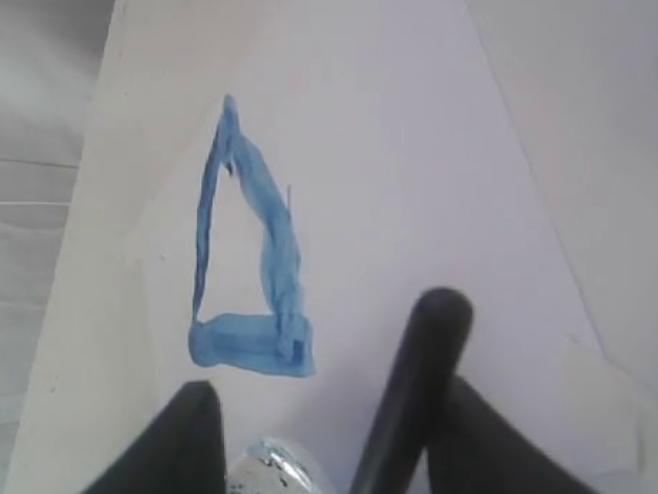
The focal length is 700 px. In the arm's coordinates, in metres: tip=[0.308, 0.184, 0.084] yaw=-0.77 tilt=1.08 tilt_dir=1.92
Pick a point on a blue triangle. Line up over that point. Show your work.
Blue triangle: pixel (241, 269)
Going straight down, the gripper lands at: (622, 403)
Error right in the image ≈ -0.200 m
Error up in the image ≈ 0.030 m
Image right, in the arm's axes = (cos(yaw), sin(yaw)) = (cos(-0.77), sin(-0.77)) = (0.718, -0.696)
Image up, in the arm's axes = (-sin(yaw), cos(yaw)) = (0.696, 0.718)
Move = error right * image right + error up * image up = -0.200 * (0.718, -0.696) + 0.030 * (0.696, 0.718) = (-0.123, 0.161) m
New position = tip + move = (0.308, 0.184) + (-0.123, 0.161) = (0.185, 0.345) m
Length of the move = sqrt((-0.123)^2 + 0.161^2) = 0.203 m
Lined up to begin with (within 0.02 m)? 0.203 >= 0.02, so no
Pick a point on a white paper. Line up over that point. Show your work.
White paper: pixel (424, 147)
Going straight down, the gripper lands at: (622, 403)
Error right in the image ≈ -0.069 m
Error up in the image ≈ 0.070 m
Image right, in the arm's axes = (cos(yaw), sin(yaw)) = (cos(-0.77), sin(-0.77)) = (0.718, -0.696)
Image up, in the arm's axes = (-sin(yaw), cos(yaw)) = (0.696, 0.718)
Move = error right * image right + error up * image up = -0.069 * (0.718, -0.696) + 0.070 * (0.696, 0.718) = (-0.001, 0.098) m
New position = tip + move = (0.308, 0.184) + (-0.001, 0.098) = (0.307, 0.282) m
Length of the move = sqrt((-0.001)^2 + 0.098^2) = 0.098 m
Lined up to begin with (within 0.02 m)? 0.098 >= 0.02, so no
